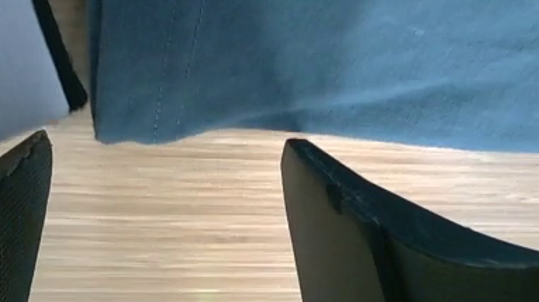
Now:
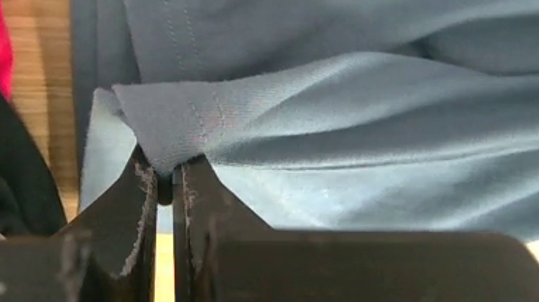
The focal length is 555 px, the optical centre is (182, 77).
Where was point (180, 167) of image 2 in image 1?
on the gripper
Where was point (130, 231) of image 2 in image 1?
on the gripper
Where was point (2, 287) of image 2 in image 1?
on the gripper
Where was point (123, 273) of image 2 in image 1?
on the gripper
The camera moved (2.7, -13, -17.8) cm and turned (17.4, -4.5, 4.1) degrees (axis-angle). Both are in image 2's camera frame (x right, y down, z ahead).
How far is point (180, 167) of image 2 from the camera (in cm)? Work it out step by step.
In image 1: it moves with the camera, so can't triangulate
Estimated depth ≈ 11.6 cm
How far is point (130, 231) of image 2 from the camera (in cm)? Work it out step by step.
In image 1: it moves with the camera, so can't triangulate
Estimated depth ≈ 8.3 cm
